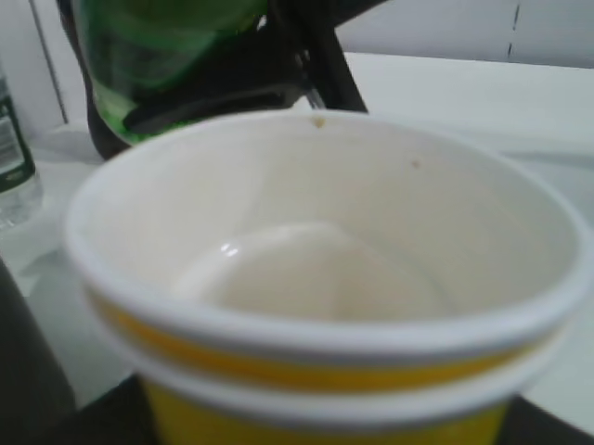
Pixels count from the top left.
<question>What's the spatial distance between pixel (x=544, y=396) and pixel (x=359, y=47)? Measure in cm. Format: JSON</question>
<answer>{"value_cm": 57.4}</answer>
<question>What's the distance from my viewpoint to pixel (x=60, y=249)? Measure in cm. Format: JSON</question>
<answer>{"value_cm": 26.2}</answer>
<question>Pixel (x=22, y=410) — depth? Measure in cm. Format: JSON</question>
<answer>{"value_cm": 13.0}</answer>
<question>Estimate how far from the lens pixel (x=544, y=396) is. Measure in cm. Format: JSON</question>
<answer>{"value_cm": 17.1}</answer>
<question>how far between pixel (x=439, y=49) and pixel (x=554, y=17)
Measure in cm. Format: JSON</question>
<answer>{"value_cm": 13.7}</answer>
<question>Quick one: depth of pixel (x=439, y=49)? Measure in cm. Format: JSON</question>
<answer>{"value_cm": 61.9}</answer>
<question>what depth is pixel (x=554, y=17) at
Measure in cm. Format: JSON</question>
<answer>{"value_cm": 56.5}</answer>
